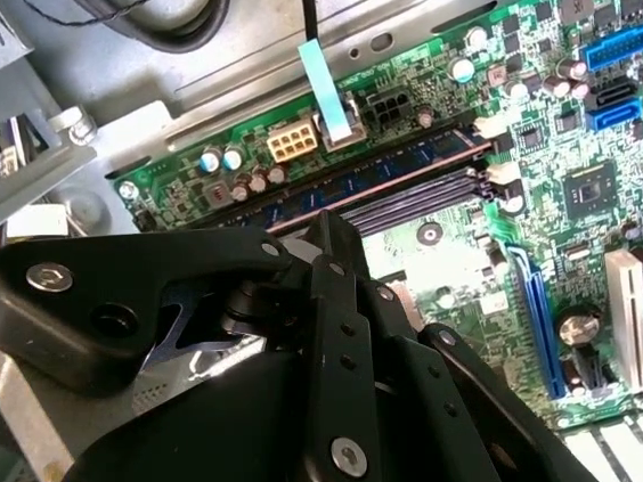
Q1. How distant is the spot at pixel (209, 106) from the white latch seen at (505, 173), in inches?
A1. 5.0 in

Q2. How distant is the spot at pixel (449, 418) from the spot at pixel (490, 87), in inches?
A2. 5.8 in

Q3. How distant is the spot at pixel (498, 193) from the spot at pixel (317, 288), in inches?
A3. 4.4 in

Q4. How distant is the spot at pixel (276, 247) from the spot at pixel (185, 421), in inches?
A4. 2.4 in

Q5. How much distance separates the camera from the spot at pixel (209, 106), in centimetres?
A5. 19.5 cm

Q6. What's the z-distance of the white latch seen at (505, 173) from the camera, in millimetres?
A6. 179 mm

